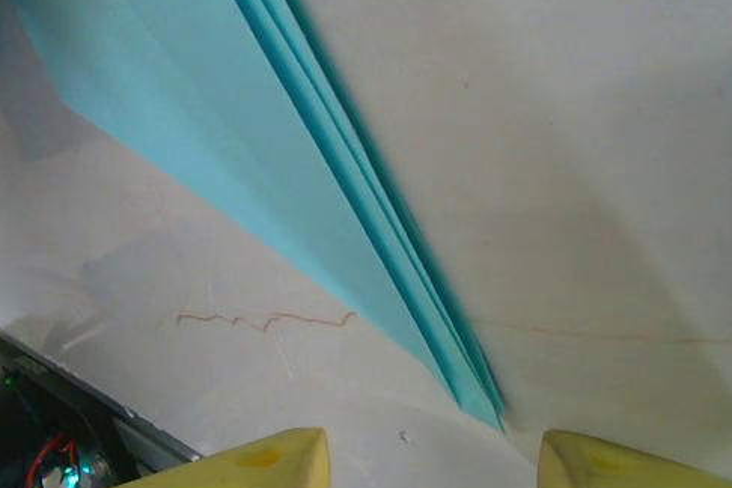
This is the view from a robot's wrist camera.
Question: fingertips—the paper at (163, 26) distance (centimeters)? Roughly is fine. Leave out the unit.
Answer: 9

